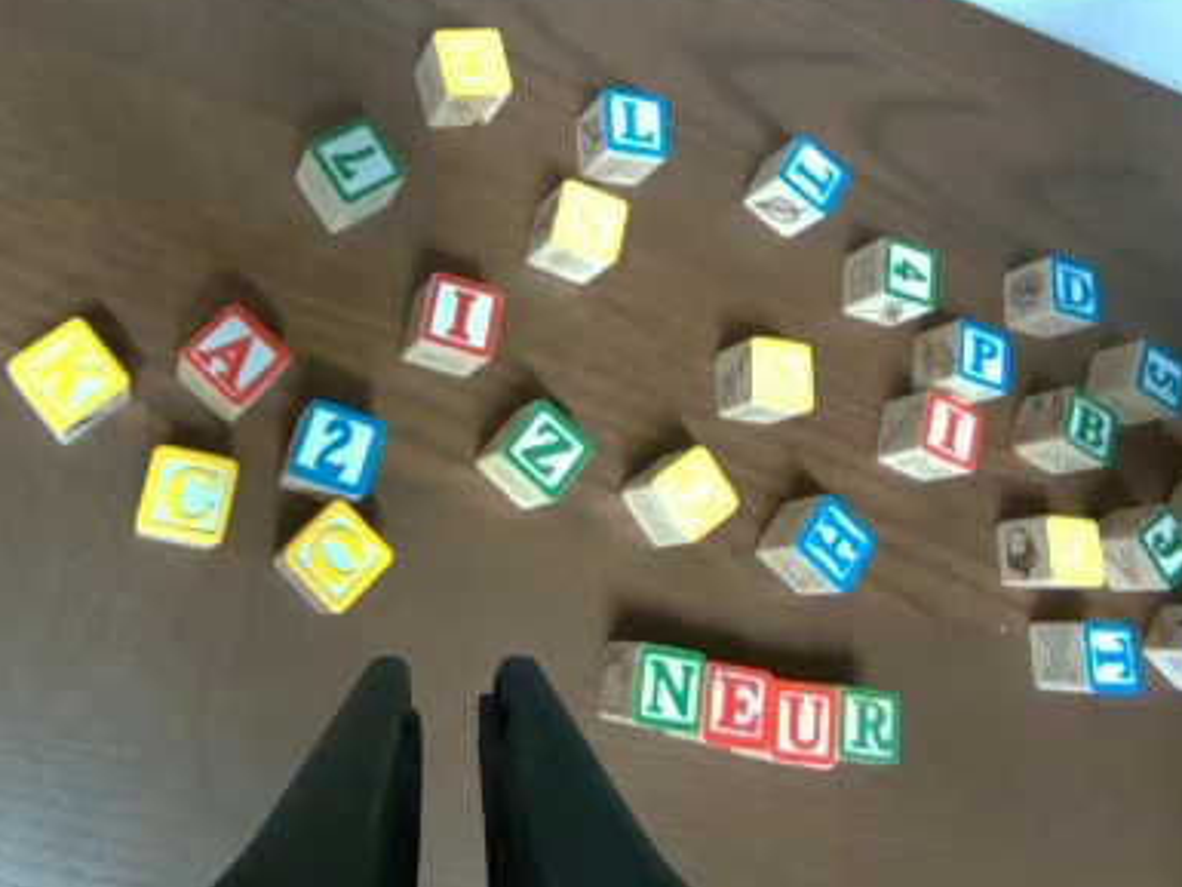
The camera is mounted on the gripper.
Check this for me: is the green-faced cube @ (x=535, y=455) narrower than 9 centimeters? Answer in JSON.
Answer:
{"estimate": true}
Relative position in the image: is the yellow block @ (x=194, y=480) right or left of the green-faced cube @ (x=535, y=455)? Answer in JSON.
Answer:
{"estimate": "left"}
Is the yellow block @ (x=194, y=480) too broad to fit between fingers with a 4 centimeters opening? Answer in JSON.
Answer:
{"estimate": false}
